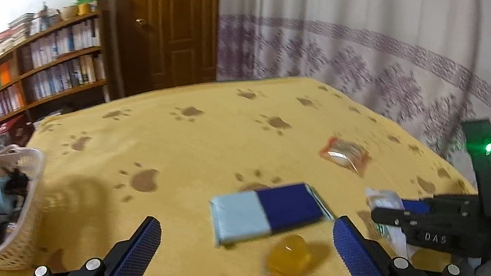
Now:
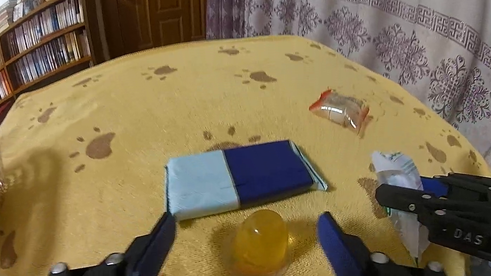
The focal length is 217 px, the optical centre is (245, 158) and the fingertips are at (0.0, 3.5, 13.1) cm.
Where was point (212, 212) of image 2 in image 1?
[249, 238]
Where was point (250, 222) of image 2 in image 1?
[281, 243]
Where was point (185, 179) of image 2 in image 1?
[230, 213]
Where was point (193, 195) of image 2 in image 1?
[236, 225]
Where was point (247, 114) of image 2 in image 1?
[269, 159]
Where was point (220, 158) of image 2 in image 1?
[254, 198]
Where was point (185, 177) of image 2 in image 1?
[230, 212]
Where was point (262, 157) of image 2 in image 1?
[285, 196]
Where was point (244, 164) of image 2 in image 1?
[272, 202]
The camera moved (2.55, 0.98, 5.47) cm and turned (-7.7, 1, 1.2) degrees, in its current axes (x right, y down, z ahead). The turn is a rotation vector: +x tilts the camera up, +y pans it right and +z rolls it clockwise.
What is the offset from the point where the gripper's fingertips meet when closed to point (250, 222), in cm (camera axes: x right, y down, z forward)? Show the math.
In image 1: (281, 243)
Lens distortion: too large to triangulate
Estimated depth ≈ 11.0 cm
Right of the camera ≈ 0.3 cm
Down from the camera ≈ 3.4 cm
From the fingertips = (right, down, depth) - fingertips = (0.3, 3.4, 11.0) - (0.0, 3.5, 13.1) = (0.3, -0.1, -2.1) cm
Is that point where the fingertips would close? yes
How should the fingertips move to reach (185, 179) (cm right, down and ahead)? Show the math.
In image 1: (230, 213)
Lens distortion: small
With the camera's turn undone = (230, 213) rotated by (7.7, -1, -1.2) degrees = (227, 183)
Shift in x = 227 - 185 = 42 px
Pixels from centre = 227 - 245 = -18 px
Depth = (focal length · move right - pixels from centre · move ahead) / shift = (217 · 2.55 - (-18) · 5.47) / 42 = (553.35 - (-98.46)) / 42 = 651.81 / 42 = 15.5 cm
Right of the camera = (x - centre x) · depth / focal length = (185 - 245) · 15.5 / 217 = -4.3 cm
Down from the camera = (y - centre y) · depth / focal length = (179 - 158) · 15.5 / 217 = 1.5 cm
From the fingertips = (right, down, depth) - fingertips = (-4.3, 1.5, 15.5) - (0.0, 3.5, 13.1) = (-4.3, -2.0, 2.4) cm
Is that point where the fingertips would close? no
